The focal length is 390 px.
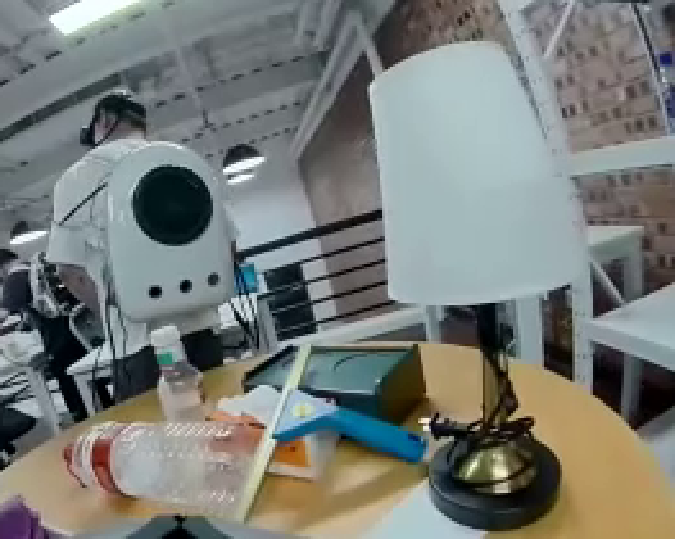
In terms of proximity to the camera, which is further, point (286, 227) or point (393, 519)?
point (286, 227)

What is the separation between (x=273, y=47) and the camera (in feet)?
11.649

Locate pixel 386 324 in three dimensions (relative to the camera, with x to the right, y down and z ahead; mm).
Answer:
(417, 453, 3370)

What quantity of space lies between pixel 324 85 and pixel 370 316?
2395 millimetres

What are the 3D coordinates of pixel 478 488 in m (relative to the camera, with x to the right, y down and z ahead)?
(0.142, 0.192, 0.339)

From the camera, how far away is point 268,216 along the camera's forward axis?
16.335 feet

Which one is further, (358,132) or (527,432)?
(358,132)

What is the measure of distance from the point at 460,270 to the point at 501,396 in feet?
0.422

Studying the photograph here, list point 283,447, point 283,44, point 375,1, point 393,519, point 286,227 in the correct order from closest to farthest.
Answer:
1. point 393,519
2. point 283,447
3. point 375,1
4. point 283,44
5. point 286,227

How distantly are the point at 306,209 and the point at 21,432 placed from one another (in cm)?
421.4

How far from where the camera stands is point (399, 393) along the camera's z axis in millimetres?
511

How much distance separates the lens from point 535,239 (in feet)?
0.887

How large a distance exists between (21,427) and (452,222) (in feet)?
7.927

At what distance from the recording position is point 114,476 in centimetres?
37.8

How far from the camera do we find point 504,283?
0.892 ft

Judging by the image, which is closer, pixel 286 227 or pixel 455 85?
pixel 455 85

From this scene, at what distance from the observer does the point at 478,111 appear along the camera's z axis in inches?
10.85

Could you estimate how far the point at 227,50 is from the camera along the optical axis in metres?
3.259

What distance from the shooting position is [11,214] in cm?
396.8

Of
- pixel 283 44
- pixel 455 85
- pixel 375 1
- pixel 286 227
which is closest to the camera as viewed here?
pixel 455 85

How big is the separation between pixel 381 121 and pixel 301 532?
378mm

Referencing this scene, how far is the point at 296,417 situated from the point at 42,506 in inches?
16.41

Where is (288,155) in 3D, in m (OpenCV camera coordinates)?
(-0.582, -1.503, 5.130)
